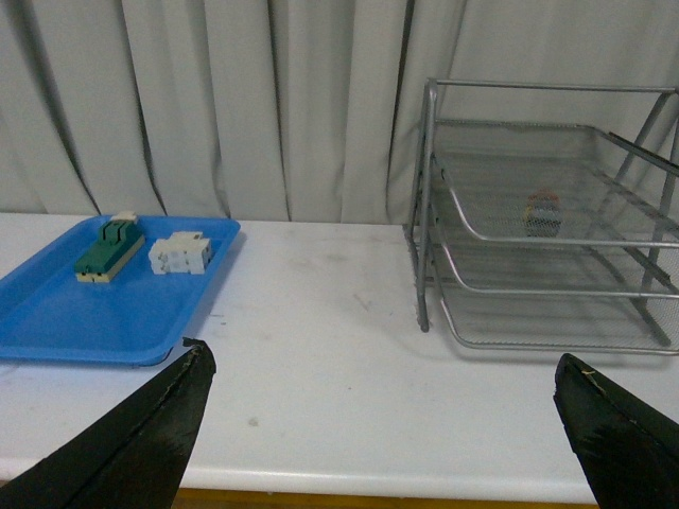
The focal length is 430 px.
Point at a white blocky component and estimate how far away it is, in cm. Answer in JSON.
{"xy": [185, 251], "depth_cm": 58.3}
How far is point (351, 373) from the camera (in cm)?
44.4
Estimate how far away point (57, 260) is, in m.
0.60
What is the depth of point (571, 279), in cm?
59.8
